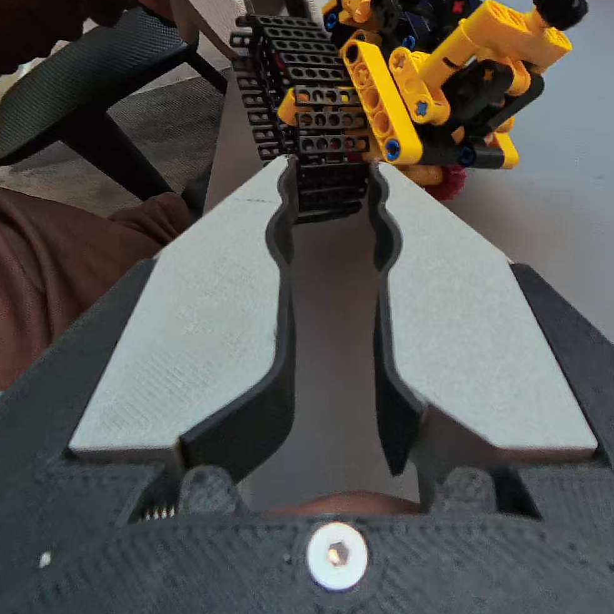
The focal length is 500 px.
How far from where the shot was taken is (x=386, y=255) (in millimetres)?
104

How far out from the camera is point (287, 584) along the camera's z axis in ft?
0.18

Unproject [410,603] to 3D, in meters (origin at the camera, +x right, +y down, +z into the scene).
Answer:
(0.010, 0.026, 0.053)

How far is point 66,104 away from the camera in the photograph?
0.42 meters

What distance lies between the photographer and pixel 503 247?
0.559 ft

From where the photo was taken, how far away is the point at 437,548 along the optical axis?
0.182 feet

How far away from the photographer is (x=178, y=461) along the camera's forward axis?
69mm

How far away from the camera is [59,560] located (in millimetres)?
61

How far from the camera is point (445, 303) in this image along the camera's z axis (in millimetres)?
86
